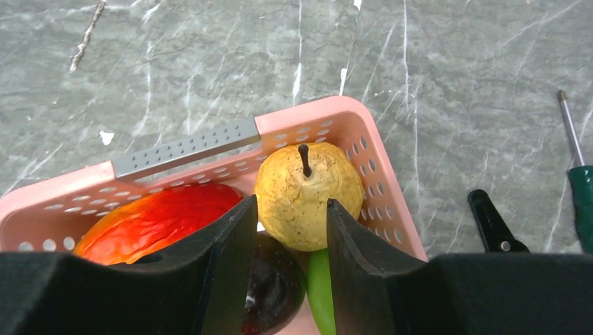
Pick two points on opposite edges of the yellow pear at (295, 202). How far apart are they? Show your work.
True span ≈ 6.6 cm
Edge pixels: (267, 230), (346, 155)
Span in the image = √((346 - 267)² + (230 - 155)²) = 109 px
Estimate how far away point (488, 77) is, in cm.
28.2
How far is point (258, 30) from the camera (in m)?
0.27
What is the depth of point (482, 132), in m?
0.27
